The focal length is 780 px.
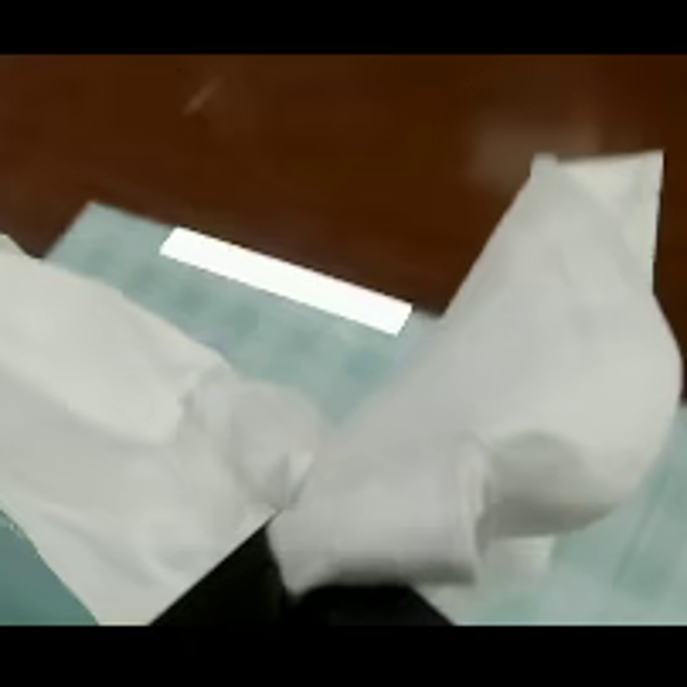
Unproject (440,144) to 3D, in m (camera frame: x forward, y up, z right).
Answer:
(0.639, 0.159, 0.077)

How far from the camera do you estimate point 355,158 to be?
0.650 metres

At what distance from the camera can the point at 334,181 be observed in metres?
0.639

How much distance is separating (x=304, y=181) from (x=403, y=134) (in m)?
0.090

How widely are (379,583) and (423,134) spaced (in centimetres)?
55.5

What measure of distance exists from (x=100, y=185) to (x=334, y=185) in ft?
0.709

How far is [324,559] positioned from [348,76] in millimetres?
626

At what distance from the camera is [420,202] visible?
0.610 metres

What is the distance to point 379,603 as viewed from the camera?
5.42 inches

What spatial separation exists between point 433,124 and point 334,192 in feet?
0.332

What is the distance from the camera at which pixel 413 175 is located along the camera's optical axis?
0.628 m

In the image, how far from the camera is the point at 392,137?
0.654 m

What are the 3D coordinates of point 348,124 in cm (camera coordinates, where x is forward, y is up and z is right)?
(67.5, 18.6, 0.4)

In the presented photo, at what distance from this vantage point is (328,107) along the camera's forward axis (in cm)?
69.1

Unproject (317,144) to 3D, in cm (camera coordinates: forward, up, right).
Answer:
(66.6, 16.7, -2.2)

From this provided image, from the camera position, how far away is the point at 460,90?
66.9 centimetres

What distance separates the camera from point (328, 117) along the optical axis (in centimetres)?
68.3

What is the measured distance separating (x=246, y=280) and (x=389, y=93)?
0.227m
